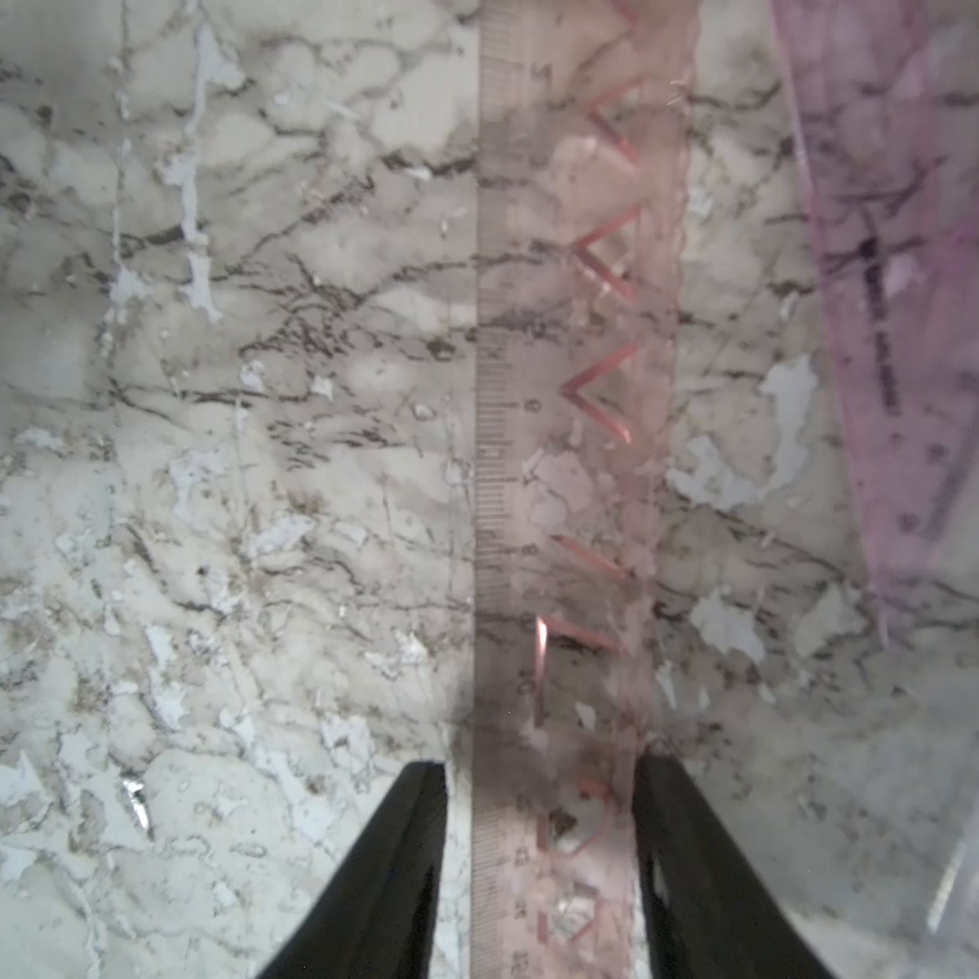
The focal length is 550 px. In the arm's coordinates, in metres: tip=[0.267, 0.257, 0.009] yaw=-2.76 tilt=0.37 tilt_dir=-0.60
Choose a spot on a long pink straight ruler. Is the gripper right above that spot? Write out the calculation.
Long pink straight ruler: pixel (584, 66)
Where the gripper would land: (537, 772)
Error right in the image ≈ 0.007 m
Error up in the image ≈ 0.109 m
Image right, in the arm's axes = (cos(yaw), sin(yaw)) = (cos(-2.76), sin(-2.76)) = (-0.928, -0.372)
Image up, in the arm's axes = (-sin(yaw), cos(yaw)) = (0.372, -0.928)
Move = error right × image right + error up × image up = 0.007 × (-0.928, -0.372) + 0.109 × (0.372, -0.928) = (0.034, -0.104) m
Target = tip + move = (0.267, 0.257) + (0.034, -0.104) = (0.301, 0.153) m
Distance to move = √(0.034² + (-0.104)²) = 0.109 m
Lined up (within 0.02 m)? 0.109 ≥ 0.02, so no
